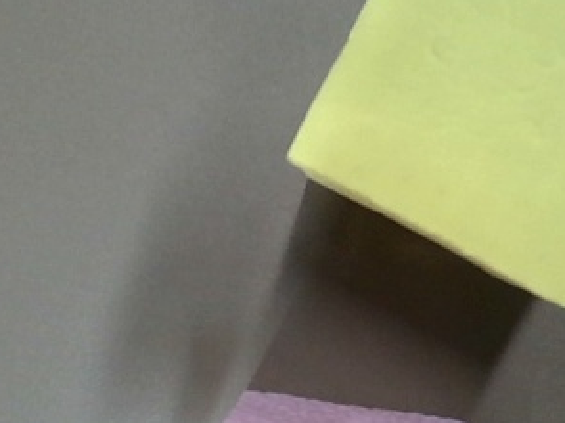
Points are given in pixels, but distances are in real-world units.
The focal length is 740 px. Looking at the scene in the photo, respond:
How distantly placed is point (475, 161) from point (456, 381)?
0.081 m

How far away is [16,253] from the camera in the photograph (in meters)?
0.204

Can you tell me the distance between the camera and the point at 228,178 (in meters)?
0.197

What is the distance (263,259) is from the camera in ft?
0.644

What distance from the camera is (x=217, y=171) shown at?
0.648ft

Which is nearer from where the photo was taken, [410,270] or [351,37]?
[351,37]

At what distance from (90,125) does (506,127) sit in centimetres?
11.4

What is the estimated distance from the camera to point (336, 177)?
0.134 metres

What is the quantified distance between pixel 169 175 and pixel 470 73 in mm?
93

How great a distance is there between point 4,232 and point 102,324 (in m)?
0.036

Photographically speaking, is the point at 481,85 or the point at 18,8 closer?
the point at 481,85

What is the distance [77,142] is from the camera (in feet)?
0.662

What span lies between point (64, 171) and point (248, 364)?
70mm

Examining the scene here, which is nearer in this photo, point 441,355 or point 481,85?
point 481,85

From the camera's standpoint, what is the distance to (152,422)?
200mm

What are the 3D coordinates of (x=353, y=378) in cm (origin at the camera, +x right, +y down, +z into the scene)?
(1.9, 4.4, 19.4)

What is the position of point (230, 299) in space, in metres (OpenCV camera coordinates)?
(-0.014, 0.024, 0.197)

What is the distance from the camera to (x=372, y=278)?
193 mm

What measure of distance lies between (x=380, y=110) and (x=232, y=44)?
75 millimetres

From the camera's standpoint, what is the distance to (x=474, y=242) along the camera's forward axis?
0.132 metres

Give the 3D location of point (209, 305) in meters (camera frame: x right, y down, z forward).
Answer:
(-0.019, 0.025, 0.198)
